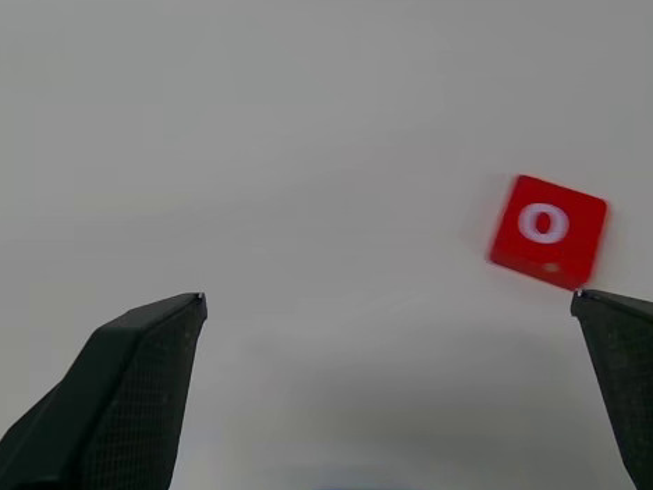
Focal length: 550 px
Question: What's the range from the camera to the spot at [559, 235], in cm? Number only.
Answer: 16.3

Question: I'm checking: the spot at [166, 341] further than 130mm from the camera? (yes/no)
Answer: No

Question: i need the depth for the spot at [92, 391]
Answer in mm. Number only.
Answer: 65

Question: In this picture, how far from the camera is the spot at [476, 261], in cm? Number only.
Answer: 16.8

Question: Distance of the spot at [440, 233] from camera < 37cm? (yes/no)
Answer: Yes

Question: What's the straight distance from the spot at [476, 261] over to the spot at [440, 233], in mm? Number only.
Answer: 14

